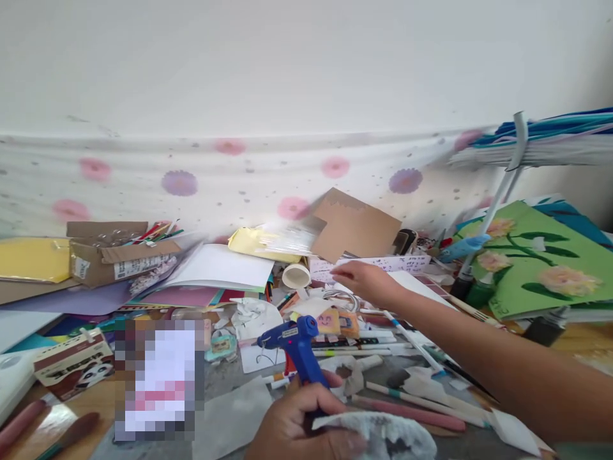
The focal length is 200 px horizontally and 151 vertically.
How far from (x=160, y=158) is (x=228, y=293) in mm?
477

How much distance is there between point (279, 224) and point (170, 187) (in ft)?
1.067

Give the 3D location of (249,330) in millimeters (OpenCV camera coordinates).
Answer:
(-101, 236, 348)

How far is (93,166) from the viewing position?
1.532 feet

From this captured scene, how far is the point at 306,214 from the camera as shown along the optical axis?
0.593 metres

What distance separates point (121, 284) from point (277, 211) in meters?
0.458

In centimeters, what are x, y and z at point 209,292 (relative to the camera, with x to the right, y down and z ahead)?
(-23.0, 19.6, 45.6)

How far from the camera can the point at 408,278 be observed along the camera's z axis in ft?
1.609

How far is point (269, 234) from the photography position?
518 mm

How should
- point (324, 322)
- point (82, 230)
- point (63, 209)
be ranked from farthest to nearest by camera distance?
point (63, 209) > point (82, 230) > point (324, 322)

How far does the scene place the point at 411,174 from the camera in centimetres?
57.5

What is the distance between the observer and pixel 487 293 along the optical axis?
455 millimetres

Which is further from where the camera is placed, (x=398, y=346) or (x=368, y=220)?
(x=368, y=220)

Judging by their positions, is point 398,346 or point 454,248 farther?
point 454,248

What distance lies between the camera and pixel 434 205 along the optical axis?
24.97 inches

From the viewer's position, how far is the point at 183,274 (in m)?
0.408

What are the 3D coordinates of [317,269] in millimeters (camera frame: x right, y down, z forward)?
(25, 135, 517)

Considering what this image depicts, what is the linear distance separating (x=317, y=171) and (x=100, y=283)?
0.612m

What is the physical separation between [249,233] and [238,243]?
0.147ft

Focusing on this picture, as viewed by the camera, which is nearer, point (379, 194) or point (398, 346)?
point (398, 346)

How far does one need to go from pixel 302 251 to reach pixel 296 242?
0.040 m

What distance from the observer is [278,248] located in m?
0.479

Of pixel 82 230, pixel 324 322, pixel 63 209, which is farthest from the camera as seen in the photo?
pixel 63 209
